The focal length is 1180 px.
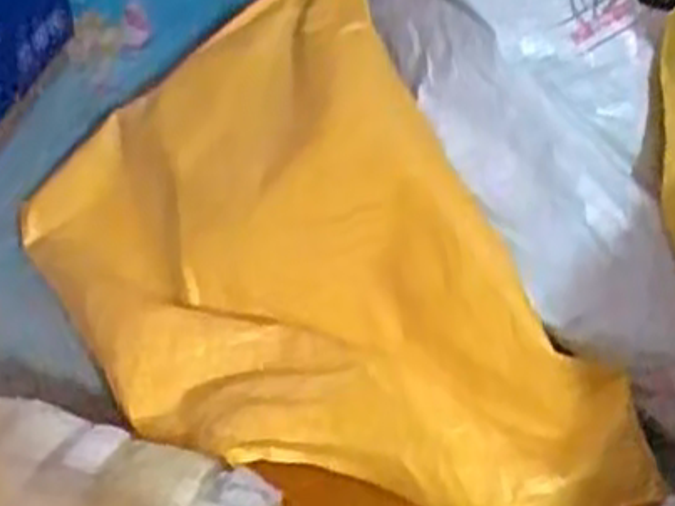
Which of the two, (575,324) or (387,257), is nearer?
(575,324)

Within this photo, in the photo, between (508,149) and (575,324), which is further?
(508,149)

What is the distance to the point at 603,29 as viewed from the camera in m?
1.06

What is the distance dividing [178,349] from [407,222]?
0.792ft

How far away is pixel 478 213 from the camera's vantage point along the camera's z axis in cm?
104.7

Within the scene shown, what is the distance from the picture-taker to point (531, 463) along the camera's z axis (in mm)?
876

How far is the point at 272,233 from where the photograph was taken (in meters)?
1.16

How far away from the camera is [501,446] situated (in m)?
0.87

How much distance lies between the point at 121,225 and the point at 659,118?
1.673 feet

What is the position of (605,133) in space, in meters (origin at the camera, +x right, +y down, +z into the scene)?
(0.243, -0.109, 1.068)

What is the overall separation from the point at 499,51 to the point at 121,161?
0.40 meters

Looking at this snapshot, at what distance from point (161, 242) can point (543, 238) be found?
359mm

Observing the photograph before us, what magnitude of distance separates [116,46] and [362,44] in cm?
45.9

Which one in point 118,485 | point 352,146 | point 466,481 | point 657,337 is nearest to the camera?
point 118,485

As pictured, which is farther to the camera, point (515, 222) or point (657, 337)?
point (515, 222)

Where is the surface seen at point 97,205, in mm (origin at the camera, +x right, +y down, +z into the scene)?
(-229, -44, 1181)

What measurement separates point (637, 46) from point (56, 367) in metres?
0.61

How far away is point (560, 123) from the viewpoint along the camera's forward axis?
1.07m

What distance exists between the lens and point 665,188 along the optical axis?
3.380 ft

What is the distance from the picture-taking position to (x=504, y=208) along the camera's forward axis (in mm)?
1108

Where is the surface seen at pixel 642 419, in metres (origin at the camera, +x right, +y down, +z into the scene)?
(0.253, 0.138, 0.955)

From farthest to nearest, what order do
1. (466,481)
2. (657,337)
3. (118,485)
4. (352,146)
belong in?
(352,146) → (657,337) → (466,481) → (118,485)

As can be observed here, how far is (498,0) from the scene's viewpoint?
1.11 meters
